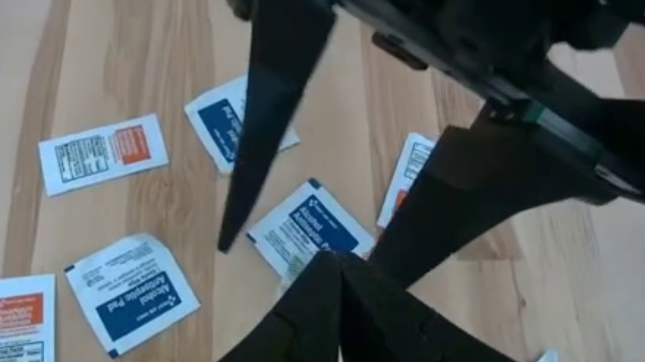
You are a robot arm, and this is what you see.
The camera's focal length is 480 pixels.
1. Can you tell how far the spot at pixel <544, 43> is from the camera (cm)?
About 12.4 centimetres
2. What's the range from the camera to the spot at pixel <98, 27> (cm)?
About 27.4 centimetres
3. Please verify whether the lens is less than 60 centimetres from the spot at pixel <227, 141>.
Yes
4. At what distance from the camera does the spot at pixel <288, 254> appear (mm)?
About 249 millimetres
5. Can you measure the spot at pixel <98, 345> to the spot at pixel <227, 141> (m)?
About 0.123 metres
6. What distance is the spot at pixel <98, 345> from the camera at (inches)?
About 8.6 inches
